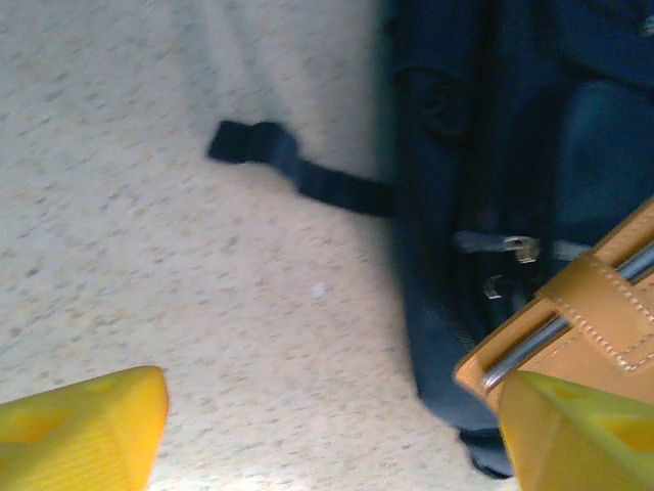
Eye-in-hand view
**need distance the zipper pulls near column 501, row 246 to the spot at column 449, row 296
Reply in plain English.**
Going straight from the zipper pulls near column 501, row 246 to the spot at column 449, row 296 covers 4.2 cm.

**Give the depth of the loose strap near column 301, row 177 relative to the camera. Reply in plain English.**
The loose strap near column 301, row 177 sits 24.7 cm from the camera.

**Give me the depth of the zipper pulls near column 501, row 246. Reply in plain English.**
From where the picture was taken, the zipper pulls near column 501, row 246 is about 21.9 cm away.

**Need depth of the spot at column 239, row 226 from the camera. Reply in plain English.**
From the lens, the spot at column 239, row 226 is about 22.9 cm away.

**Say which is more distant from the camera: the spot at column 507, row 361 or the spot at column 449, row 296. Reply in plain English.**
Measured from the camera, the farther of the spot at column 507, row 361 and the spot at column 449, row 296 is the spot at column 449, row 296.

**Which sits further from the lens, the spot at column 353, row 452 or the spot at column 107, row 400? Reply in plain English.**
From the camera's viewpoint, the farther of the spot at column 107, row 400 and the spot at column 353, row 452 is the spot at column 353, row 452.

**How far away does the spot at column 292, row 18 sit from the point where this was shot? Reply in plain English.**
The distance from the camera to the spot at column 292, row 18 is 24.8 cm.

